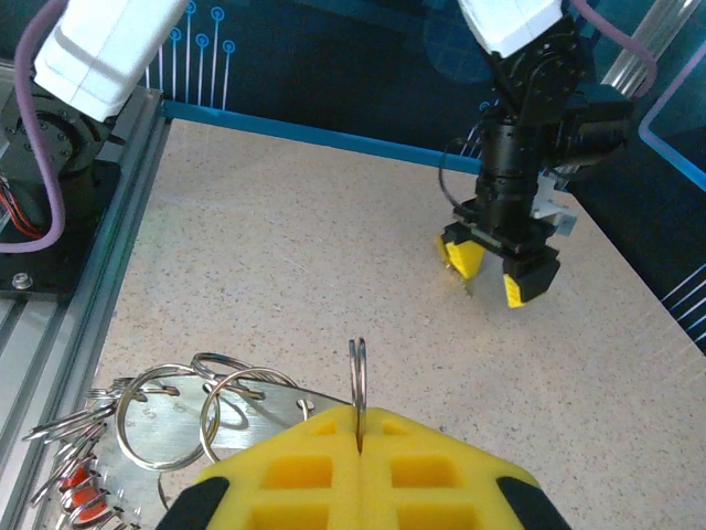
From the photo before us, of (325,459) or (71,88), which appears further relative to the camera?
(71,88)

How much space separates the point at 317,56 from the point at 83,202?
0.418 metres

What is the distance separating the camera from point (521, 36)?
1.009ft

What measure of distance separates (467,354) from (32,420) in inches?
14.53

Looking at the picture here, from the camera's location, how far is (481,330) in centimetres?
47.7

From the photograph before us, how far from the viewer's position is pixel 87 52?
0.296m

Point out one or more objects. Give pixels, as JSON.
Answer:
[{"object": "keyring", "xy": [361, 381]}, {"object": "keys", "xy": [76, 488]}]

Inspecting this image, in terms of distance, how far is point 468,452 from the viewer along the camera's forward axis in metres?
0.070

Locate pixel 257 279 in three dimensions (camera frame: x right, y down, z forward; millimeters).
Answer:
(-98, 11, 436)

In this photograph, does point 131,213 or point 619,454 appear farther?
point 131,213

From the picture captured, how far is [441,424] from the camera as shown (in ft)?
1.239

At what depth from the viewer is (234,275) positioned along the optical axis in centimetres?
43.2

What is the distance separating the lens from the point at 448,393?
0.403 meters

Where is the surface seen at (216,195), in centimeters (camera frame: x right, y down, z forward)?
(-16.4, -8.7, 51.2)

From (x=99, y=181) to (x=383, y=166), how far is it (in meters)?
0.393

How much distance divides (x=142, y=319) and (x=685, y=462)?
1.754 feet

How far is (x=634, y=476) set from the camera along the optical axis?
39.6 centimetres

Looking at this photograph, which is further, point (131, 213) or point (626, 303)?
point (626, 303)
